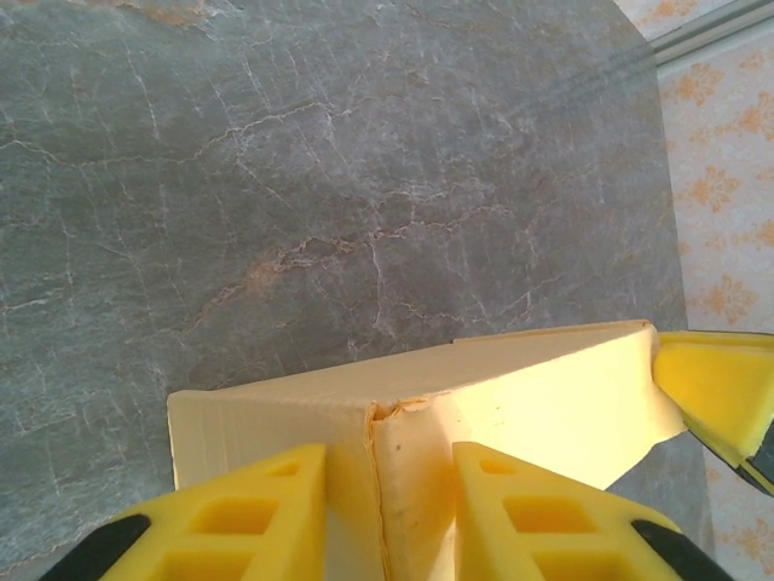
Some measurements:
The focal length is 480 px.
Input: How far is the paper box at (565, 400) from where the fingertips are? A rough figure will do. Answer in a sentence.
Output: Measured at the fingertips, my distance to the paper box at (565, 400) is 7 cm.
